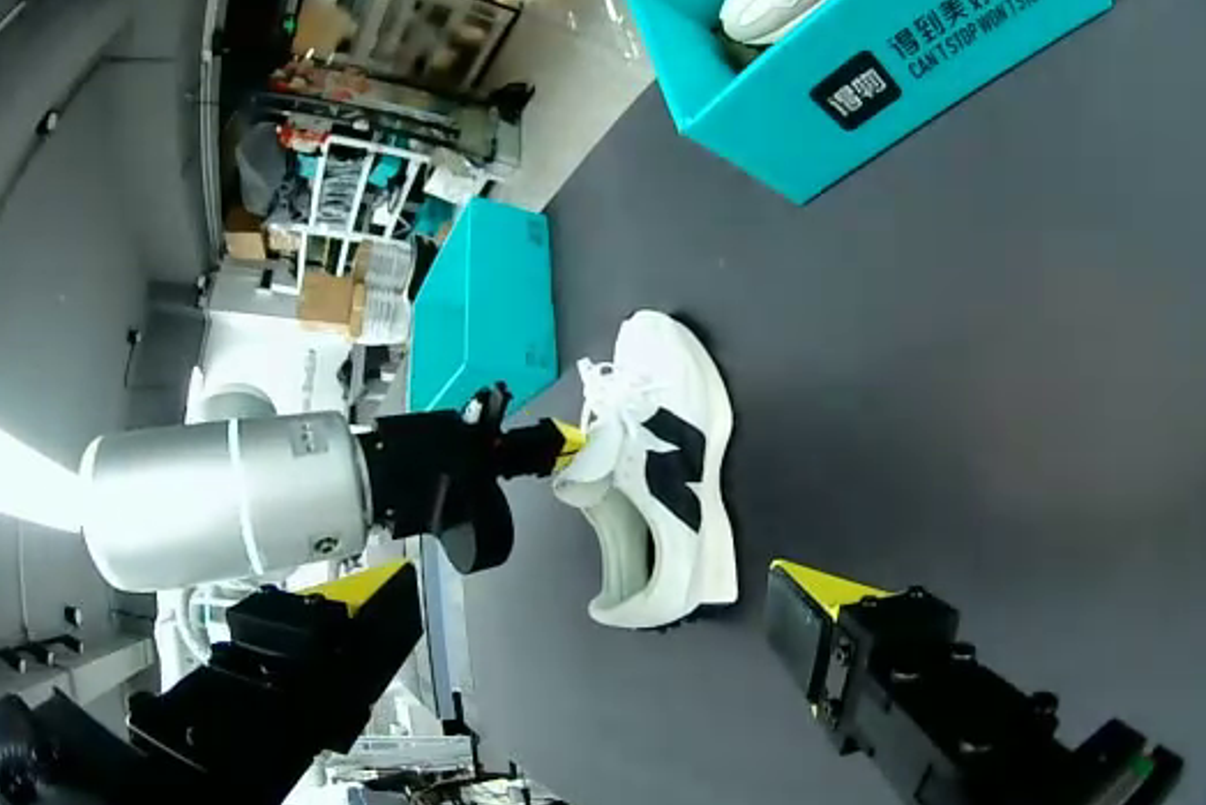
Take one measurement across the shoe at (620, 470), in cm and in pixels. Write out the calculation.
True span ≈ 13.5 cm
Edge pixels: (563, 472), (720, 468)
Apparent span = √((720 − 563)² + (472 − 468)²) = 157 px
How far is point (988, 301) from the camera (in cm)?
22.9
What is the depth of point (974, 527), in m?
0.225
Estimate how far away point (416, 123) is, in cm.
282.5
